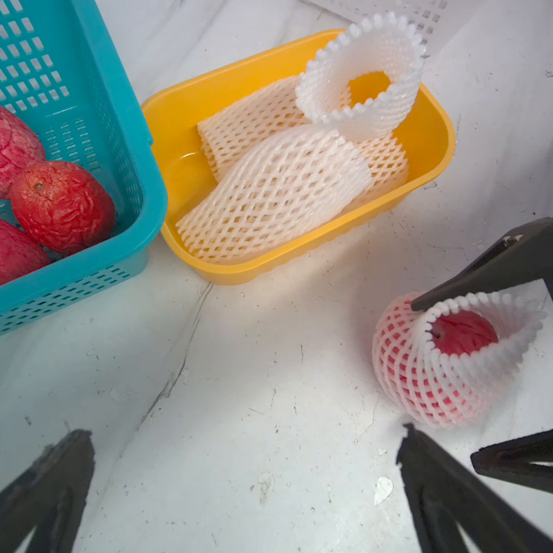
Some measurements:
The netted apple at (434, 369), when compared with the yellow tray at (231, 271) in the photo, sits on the right.
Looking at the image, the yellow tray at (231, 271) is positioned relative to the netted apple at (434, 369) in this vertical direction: up.
